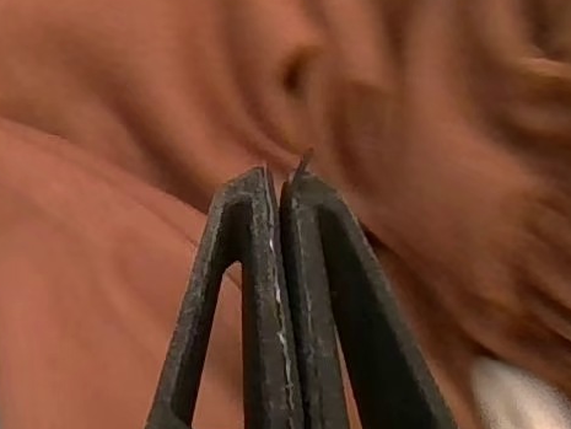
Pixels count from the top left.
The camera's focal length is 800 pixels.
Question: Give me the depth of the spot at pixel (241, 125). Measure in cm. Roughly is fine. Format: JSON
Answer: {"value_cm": 15}

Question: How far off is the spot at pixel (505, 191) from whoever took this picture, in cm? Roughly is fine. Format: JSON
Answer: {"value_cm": 14}

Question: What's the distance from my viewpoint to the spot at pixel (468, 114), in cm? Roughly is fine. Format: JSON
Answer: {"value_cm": 15}

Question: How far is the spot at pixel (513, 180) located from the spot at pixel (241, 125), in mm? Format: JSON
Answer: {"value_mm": 50}

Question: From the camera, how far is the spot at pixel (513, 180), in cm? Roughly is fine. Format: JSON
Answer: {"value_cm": 14}

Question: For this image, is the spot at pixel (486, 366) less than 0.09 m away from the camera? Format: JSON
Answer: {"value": false}

